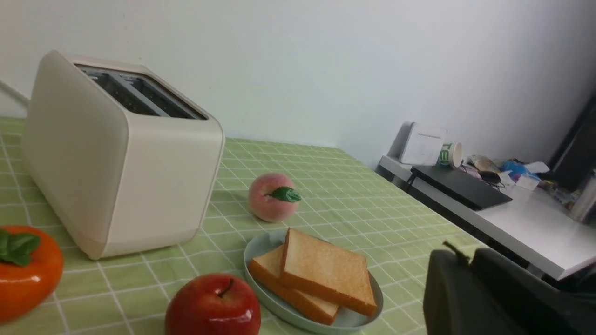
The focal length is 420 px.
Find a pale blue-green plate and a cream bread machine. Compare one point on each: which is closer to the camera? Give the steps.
Pale blue-green plate: at (258, 244), depth ≈ 55.6 cm
Cream bread machine: at (117, 163), depth ≈ 38.1 cm
Compare the depths: 38.1 < 55.6
Answer: cream bread machine
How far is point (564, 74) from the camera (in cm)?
210.4
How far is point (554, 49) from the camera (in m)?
1.864
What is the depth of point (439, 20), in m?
1.231
